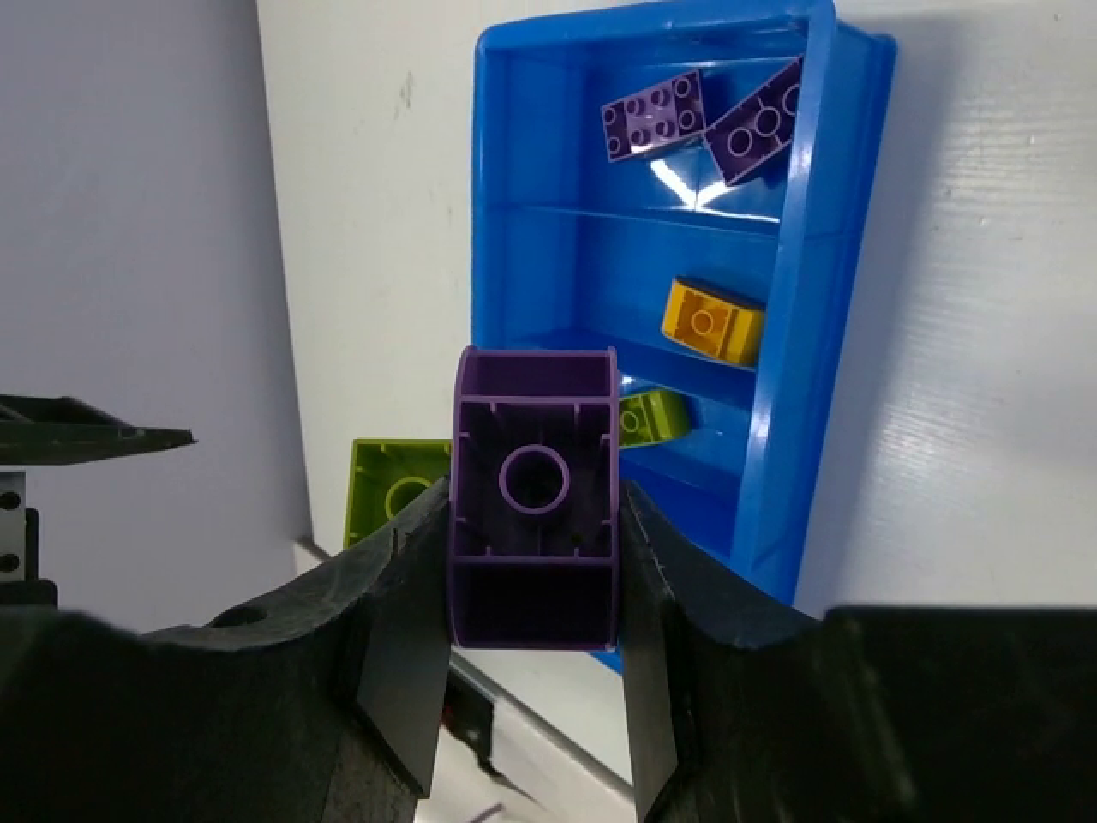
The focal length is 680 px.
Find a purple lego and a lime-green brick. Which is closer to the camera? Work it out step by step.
Purple lego: pixel (535, 489), depth ≈ 14.0 cm
Lime-green brick: pixel (653, 415), depth ≈ 41.0 cm
Depths: 14.0 < 41.0
Closer to the camera: purple lego
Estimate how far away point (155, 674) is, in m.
0.042
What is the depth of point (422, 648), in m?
0.102
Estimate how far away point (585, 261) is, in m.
0.444
